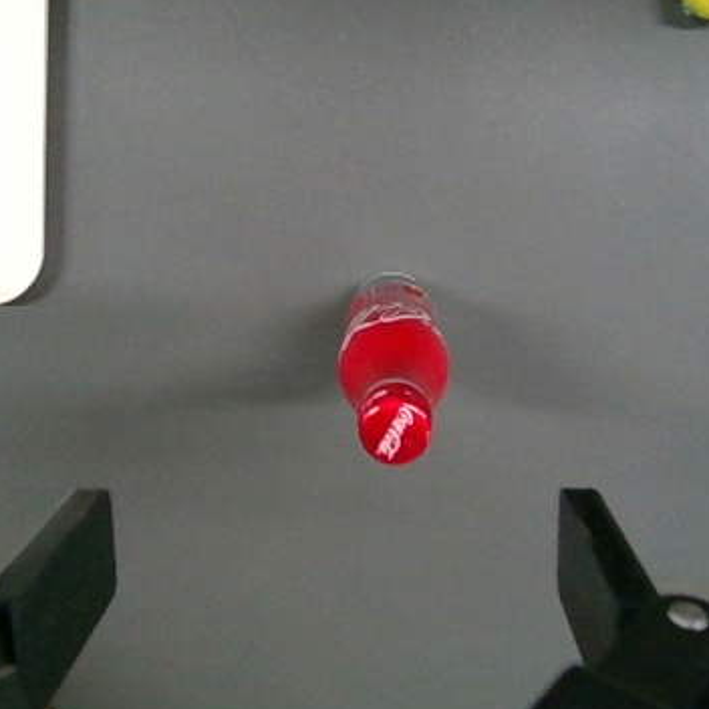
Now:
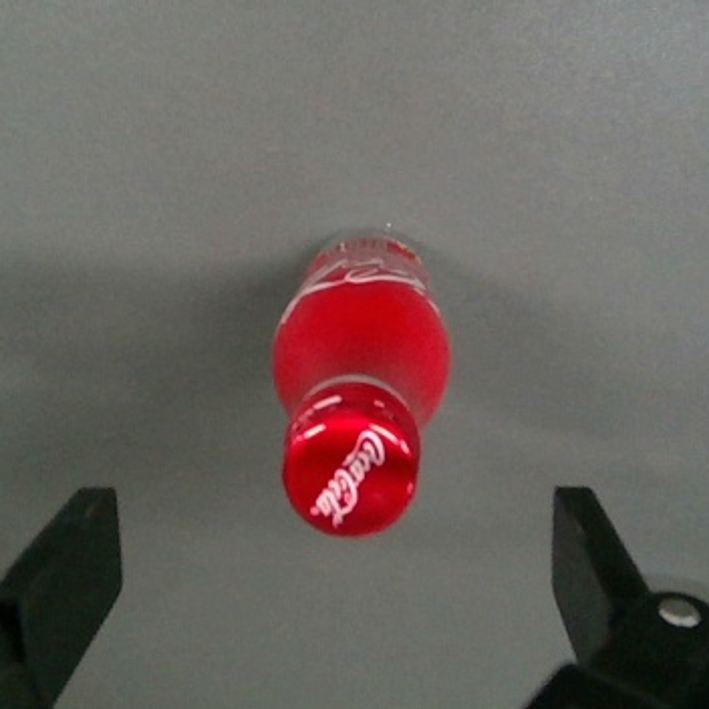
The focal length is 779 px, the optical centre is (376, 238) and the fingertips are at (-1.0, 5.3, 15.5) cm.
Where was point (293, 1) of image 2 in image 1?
[323, 120]
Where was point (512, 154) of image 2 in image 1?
[487, 212]
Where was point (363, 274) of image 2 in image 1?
[390, 315]
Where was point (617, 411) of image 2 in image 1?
[577, 390]
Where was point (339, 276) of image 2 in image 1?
[375, 318]
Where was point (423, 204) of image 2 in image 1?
[426, 253]
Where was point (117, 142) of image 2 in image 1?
[207, 227]
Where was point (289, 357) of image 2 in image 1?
[350, 372]
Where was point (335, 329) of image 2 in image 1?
[376, 353]
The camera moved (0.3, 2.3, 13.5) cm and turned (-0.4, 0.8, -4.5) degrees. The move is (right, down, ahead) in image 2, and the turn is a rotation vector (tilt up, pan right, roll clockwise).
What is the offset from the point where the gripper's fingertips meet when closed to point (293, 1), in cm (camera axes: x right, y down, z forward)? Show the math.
Same point in image 1: (323, 120)
Lens distortion: small
Corrected for the turn = (323, 120) rotated by (0.4, -0.8, 4.5) degrees = (322, 110)
Parallax in y = 110 − 1 = 109 px
Pixels from centre = 110 − 238 = -128 px
Depth = (focal length × move down − pixels from centre × move ahead) / parallax = (779 × 2.3 − (-128) × 13.5) / 109 = (1791.7 − (-1728)) / 109 = 3519.7 / 109 = 32.3 cm
Right of the camera = (x − centre x) × depth / focal length = (293 − 376) × 32.3 / 779 = -3.4 cm
Down from the camera = (y − centre y) × depth / focal length = (1 − 238) × 32.3 / 779 = -9.8 cm
Offset = (right, down, depth) − fingertips = (-3.4, -9.8, 32.3) − (-1.0, 5.3, 15.5) = (-2.4, -15.1, 16.8) cm
Would the fingertips close on that exact spot? no
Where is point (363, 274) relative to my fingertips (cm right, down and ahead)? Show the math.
Same point in image 1: (390, 315)
Lens distortion: small
Corrected for the turn = (390, 315) rotated by (0.4, -0.8, 4.5) degrees = (373, 310)
Parallax in y = 310 − 274 = 36 px
Pixels from centre = 310 − 238 = 72 px
Depth = (focal length × move down − pixels from centre × move ahead) / parallax = (779 × 2.3 − 72 × 13.5) / 36 = (1791.7 − 972) / 36 = 819.7 / 36 = 22.8 cm
Right of the camera = (x − centre x) × depth / focal length = (363 − 376) × 22.8 / 779 = -0.4 cm
Down from the camera = (y − centre y) × depth / focal length = (274 − 238) × 22.8 / 779 = 1.1 cm
Offset = (right, down, depth) − fingertips = (-0.4, 1.1, 22.8) − (-1.0, 5.3, 15.5) = (0.6, -4.2, 7.3) cm
Would the fingertips close on that exact spot? no
